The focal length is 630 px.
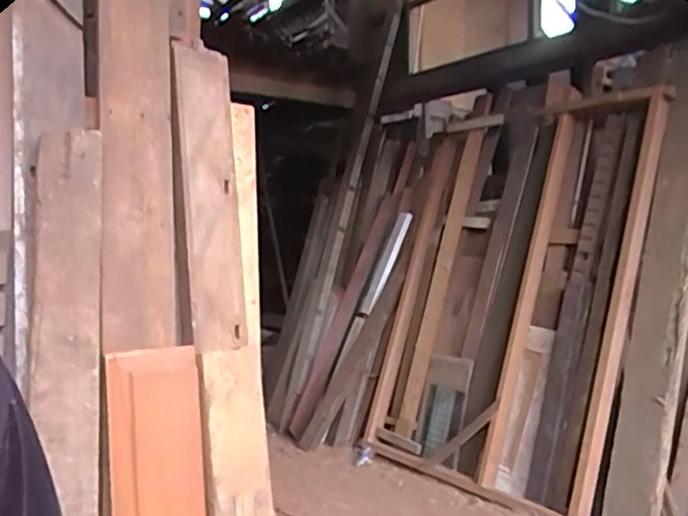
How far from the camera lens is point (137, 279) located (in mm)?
1322

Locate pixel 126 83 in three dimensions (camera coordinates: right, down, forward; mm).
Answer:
(-466, -372, 1355)

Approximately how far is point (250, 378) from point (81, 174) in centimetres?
55.0

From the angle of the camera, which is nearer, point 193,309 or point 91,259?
point 91,259

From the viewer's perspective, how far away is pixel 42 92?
4.192ft

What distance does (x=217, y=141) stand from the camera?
4.765ft

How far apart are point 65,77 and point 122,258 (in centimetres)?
39.1

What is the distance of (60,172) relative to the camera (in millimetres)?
1243

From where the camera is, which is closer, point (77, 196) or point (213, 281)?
point (77, 196)

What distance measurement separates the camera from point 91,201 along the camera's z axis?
4.083 ft

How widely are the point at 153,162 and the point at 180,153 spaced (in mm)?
66

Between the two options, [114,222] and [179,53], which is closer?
[114,222]

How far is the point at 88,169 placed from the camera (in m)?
1.257

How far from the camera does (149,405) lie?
129.5 cm

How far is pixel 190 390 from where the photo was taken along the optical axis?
1.318 m

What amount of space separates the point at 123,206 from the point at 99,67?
302mm

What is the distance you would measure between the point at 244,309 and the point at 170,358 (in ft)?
0.716

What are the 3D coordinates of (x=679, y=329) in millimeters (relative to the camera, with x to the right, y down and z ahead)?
(1384, 294, 2618)

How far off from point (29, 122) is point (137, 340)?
0.483 m

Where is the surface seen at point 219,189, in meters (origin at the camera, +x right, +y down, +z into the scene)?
(-0.285, -0.158, 1.455)

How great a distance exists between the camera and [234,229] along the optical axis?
4.888 feet
